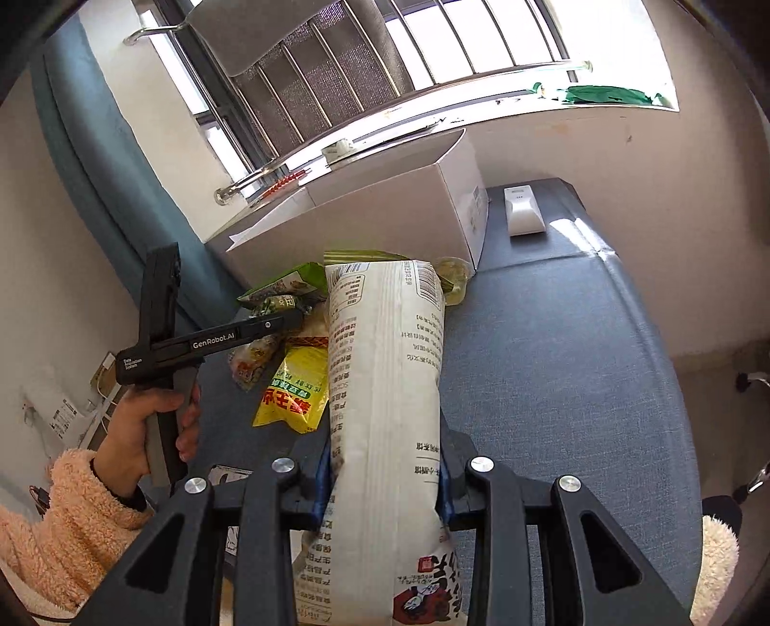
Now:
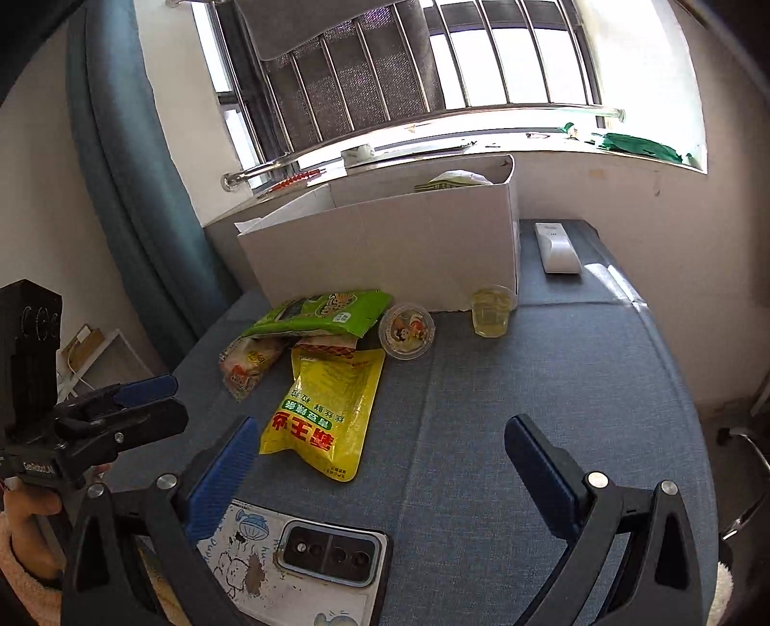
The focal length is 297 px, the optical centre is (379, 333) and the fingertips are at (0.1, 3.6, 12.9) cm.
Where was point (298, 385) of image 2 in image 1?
[283, 367]
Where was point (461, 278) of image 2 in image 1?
[418, 255]
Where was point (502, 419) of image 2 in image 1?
[457, 378]
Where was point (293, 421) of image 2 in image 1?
[277, 394]
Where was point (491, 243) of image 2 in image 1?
[438, 219]
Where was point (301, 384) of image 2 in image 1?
[286, 365]
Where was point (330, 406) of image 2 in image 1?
[310, 380]
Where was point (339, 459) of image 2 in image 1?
[312, 420]
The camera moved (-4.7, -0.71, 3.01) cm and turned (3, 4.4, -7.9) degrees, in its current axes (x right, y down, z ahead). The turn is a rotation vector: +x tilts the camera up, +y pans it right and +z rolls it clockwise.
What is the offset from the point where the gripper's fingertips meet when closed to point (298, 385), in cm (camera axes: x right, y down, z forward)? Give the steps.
Same point in image 1: (283, 367)
Lens distortion: small
Corrected for the turn = (283, 367) rotated by (-3, -4.4, 7.9) degrees = (251, 368)
Parallax in x = 251 - 298 = -47 px
Pixels from centre = 251 - 379 = -128 px
Depth = (focal length × move right - pixels from centre × move ahead) / parallax = (297 × (-4.7) - (-128) × 3.01) / (-47) = (-1395.9 - (-385.28)) / (-47) = -1010.62 / (-47) = 21.5 cm
Right of the camera ≈ -6.0 cm
Down from the camera ≈ 4.0 cm
From the fingertips = (right, down, depth) - fingertips = (-6.0, 4.0, 21.5) - (0.1, 3.6, 12.9) = (-6.1, 0.4, 8.6) cm
Between the fingers? no
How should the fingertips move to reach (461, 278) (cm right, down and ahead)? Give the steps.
Same point in image 1: (418, 255)
Lens distortion: small
Corrected for the turn = (418, 255) rotated by (-3, -4.4, 7.9) degrees = (404, 276)
Parallax in x = 404 - 461 = -57 px
Pixels from centre = 404 - 379 = 25 px
Depth = (focal length × move right - pixels from centre × move ahead) / parallax = (297 × (-4.7) - 25 × 3.01) / (-57) = (-1395.9 - 75.25) / (-57) = -1471.15 / (-57) = 25.8 cm
Right of the camera ≈ 7.3 cm
Down from the camera ≈ -5.0 cm
From the fingertips = (right, down, depth) - fingertips = (7.3, -5.0, 25.8) - (0.1, 3.6, 12.9) = (7.2, -8.6, 12.9) cm
Between the fingers? no
